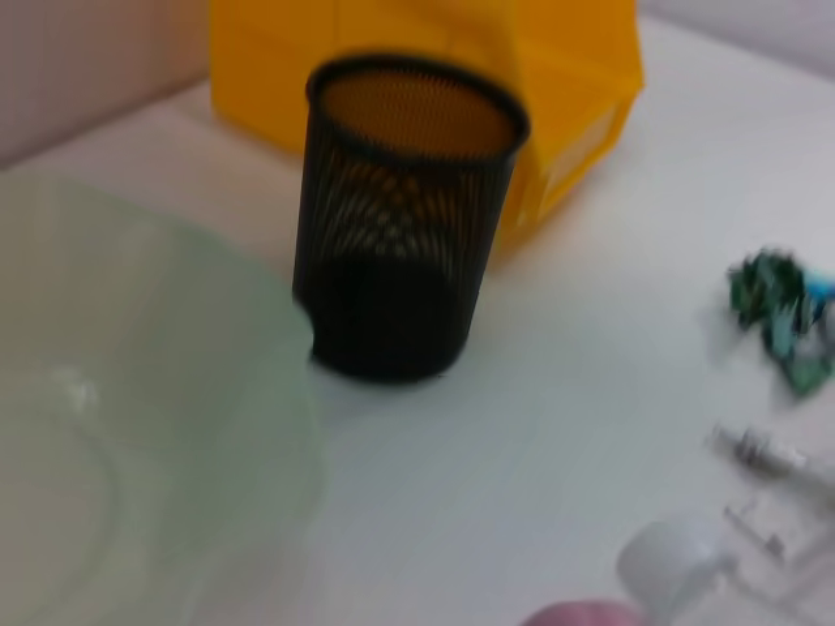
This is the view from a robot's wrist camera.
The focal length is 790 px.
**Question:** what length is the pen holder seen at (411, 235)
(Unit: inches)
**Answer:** 5.1 inches

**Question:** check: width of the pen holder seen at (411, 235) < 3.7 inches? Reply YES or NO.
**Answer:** YES

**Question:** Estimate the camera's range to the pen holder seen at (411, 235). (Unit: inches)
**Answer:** 11.3 inches

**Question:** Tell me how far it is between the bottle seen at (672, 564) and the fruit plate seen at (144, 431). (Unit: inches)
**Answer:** 7.2 inches

